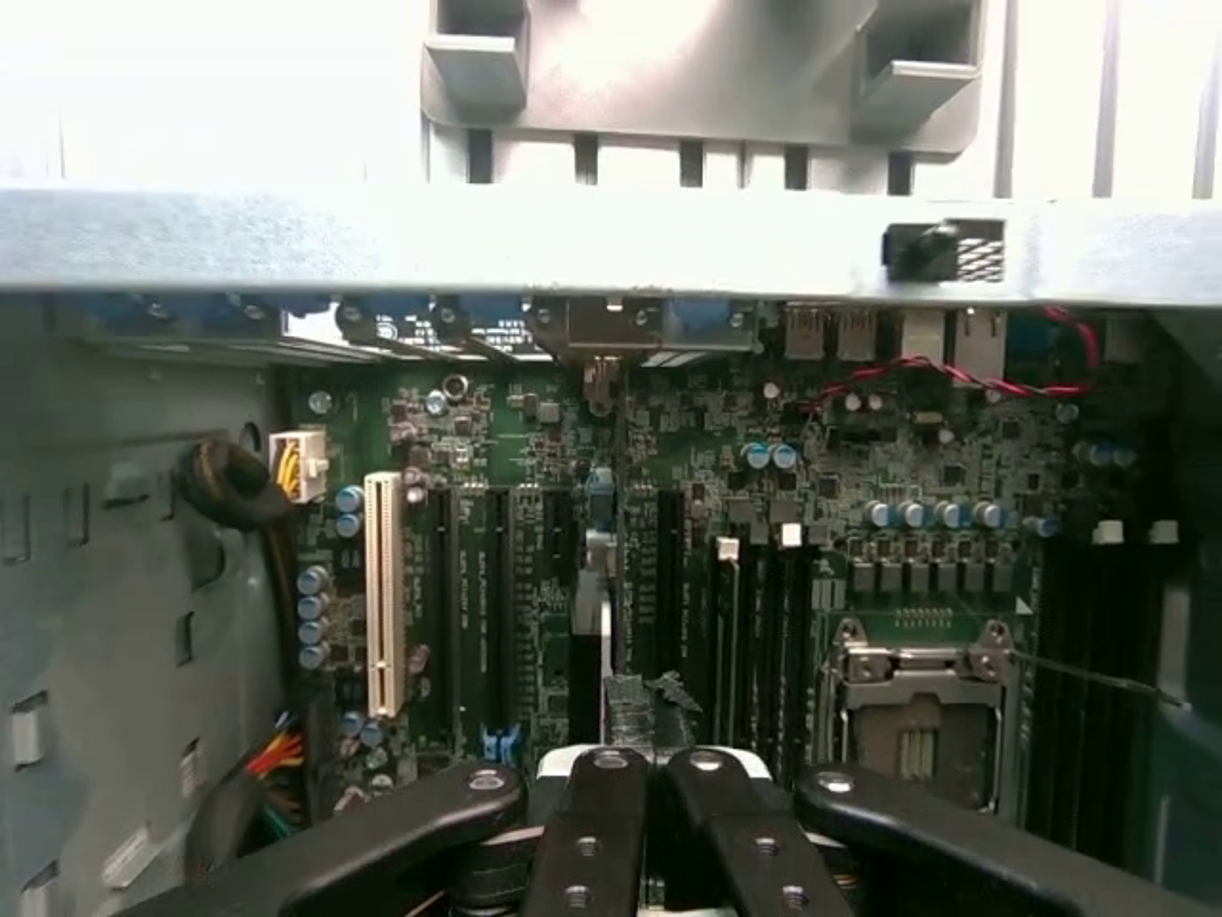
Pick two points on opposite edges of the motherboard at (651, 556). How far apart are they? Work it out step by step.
True size ≈ 27.4 cm
Edges: (298, 552), (1041, 562)
Apparent size = √((1041 − 298)² + (562 − 552)²) = 743 px
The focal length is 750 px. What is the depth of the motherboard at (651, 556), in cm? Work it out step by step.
Distance = focal length × true size ÷ apparent size = 750 × 27.4 ÷ 743 = 27.7 cm
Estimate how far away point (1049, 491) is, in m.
0.28
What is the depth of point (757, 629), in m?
0.28
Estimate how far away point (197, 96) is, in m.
0.27
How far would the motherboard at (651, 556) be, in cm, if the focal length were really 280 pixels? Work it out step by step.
Distance = focal length × true size ÷ apparent size = 280 × 27.4 ÷ 743 = 10.3 cm
